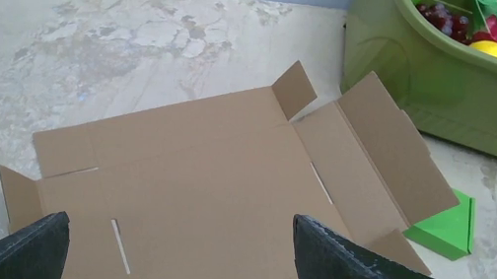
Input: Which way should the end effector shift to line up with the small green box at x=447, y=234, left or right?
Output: My answer: right.
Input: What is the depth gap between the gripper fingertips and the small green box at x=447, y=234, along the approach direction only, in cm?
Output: 15.2 cm from the fingertips.
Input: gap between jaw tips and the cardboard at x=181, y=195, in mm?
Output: Distance is 284 mm.
